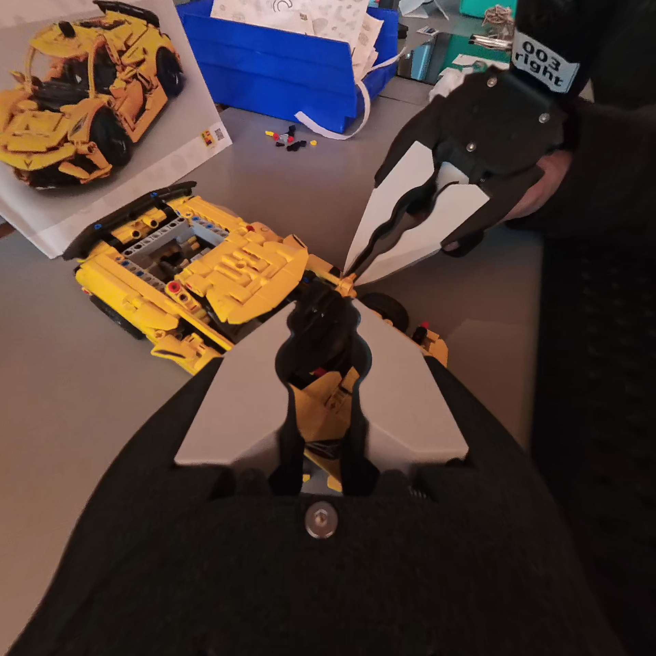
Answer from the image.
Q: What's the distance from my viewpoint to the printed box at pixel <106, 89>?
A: From the lens, the printed box at pixel <106, 89> is about 25.9 centimetres away.
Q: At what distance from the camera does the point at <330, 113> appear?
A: The camera sees the point at <330, 113> at a depth of 40.2 centimetres.
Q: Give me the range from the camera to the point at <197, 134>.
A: Measured from the camera, the point at <197, 134> is 34.8 centimetres away.
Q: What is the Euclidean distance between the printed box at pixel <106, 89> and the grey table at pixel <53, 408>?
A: The real-world distance between the printed box at pixel <106, 89> and the grey table at pixel <53, 408> is approximately 28.9 centimetres.
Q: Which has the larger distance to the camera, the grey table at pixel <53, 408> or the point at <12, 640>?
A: Between the grey table at pixel <53, 408> and the point at <12, 640>, the more distant from the lens is the grey table at pixel <53, 408>.
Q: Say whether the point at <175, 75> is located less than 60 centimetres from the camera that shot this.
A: Yes.
